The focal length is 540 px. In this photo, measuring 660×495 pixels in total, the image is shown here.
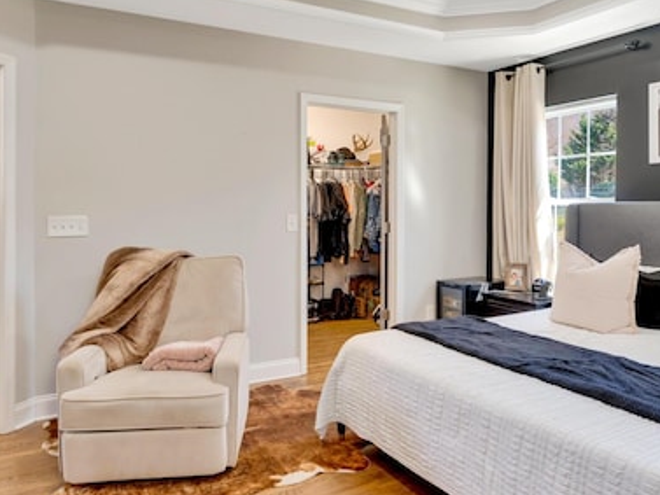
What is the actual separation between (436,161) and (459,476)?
2.95 metres

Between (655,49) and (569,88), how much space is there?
708mm

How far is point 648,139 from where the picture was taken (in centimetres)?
351

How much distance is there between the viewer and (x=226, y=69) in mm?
3605

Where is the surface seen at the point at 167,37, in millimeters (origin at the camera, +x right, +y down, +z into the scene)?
(-1045, -1358, 3412)

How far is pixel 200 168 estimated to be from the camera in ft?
11.7

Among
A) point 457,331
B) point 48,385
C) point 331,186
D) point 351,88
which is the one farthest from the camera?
point 331,186

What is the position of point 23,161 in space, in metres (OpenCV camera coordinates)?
(-1.73, -0.49, 3.06)

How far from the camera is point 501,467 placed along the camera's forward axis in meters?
1.87

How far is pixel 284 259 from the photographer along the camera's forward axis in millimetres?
3919

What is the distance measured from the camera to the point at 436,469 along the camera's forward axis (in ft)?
7.15

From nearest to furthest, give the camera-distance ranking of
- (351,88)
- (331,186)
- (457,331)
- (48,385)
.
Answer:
1. (457,331)
2. (48,385)
3. (351,88)
4. (331,186)

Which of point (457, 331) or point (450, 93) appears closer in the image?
point (457, 331)

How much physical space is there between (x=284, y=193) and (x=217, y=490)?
2.06 metres

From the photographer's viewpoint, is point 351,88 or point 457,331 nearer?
point 457,331

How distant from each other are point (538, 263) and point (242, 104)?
259 centimetres

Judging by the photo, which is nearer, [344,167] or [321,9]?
[321,9]

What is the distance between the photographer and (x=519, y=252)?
14.4 ft

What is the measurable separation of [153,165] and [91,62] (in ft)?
2.30

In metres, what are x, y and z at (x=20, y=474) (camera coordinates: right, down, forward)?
(-1.44, 1.05, 2.61)

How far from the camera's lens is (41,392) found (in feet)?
10.6

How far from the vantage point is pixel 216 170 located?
11.9 feet

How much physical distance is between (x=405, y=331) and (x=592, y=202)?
2.04m
